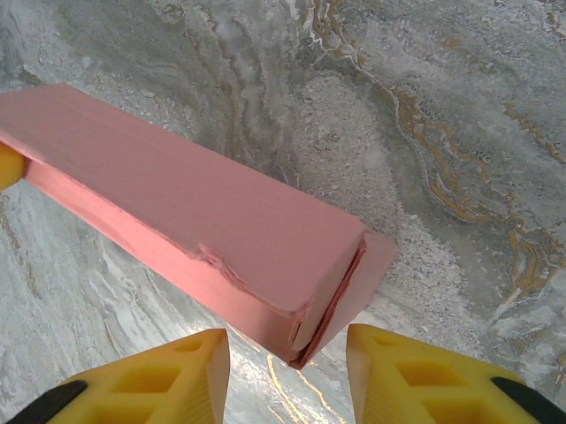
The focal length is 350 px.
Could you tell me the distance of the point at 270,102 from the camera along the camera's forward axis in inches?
8.85

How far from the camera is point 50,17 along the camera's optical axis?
12.63 inches

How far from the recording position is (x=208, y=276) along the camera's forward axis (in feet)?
0.351

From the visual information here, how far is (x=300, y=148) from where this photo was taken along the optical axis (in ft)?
0.702

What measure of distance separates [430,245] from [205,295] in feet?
0.407

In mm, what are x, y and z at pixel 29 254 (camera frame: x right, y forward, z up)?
(-222, 298, -37)

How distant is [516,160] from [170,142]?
0.163m

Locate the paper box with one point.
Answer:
(176,203)

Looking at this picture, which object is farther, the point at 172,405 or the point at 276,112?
the point at 276,112

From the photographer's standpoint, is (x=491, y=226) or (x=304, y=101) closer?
(x=491, y=226)

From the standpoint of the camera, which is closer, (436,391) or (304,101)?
(436,391)

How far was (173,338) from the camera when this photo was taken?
234 mm

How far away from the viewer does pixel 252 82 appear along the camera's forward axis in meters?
0.232

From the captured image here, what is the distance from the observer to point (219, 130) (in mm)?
237

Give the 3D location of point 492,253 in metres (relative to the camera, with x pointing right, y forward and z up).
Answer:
(0.103, 0.170, -0.020)

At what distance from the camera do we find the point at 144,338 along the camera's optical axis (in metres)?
0.243

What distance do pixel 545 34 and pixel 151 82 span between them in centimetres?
25.2

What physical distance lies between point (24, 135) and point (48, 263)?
0.674 feet
